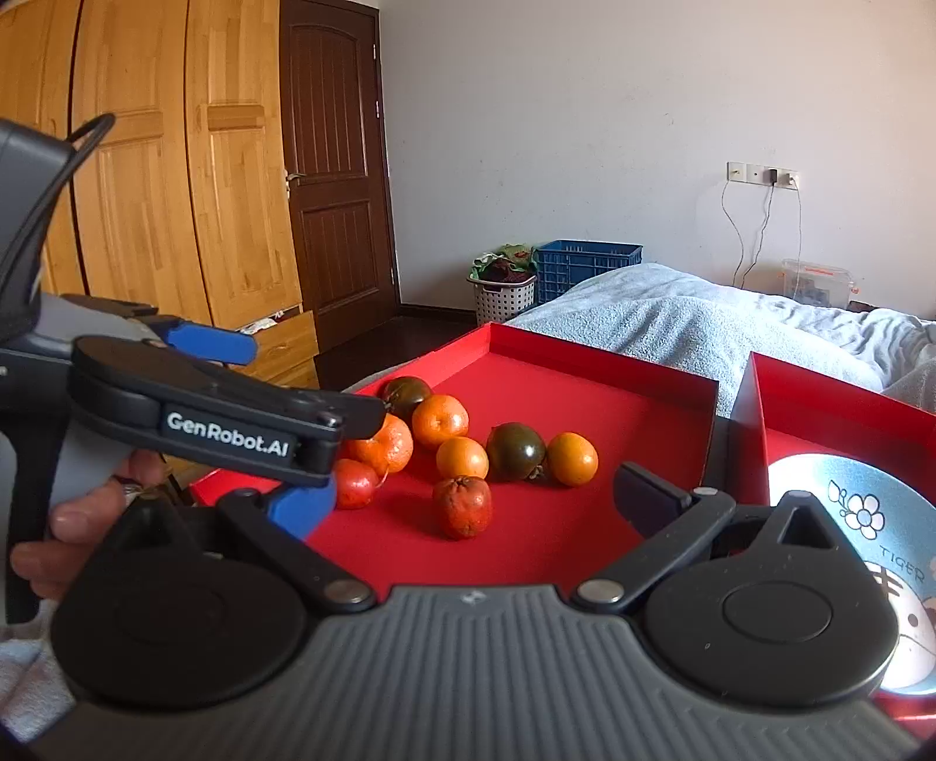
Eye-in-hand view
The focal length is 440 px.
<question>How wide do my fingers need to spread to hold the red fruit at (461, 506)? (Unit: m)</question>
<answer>About 0.028m</answer>
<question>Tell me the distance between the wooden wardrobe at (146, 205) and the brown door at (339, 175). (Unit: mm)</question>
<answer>About 1411mm</answer>
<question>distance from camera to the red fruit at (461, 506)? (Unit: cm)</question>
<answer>About 22.2cm</answer>
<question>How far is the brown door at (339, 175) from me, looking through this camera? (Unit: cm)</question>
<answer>About 222.5cm</answer>
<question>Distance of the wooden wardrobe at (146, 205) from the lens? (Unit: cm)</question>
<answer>About 96.1cm</answer>
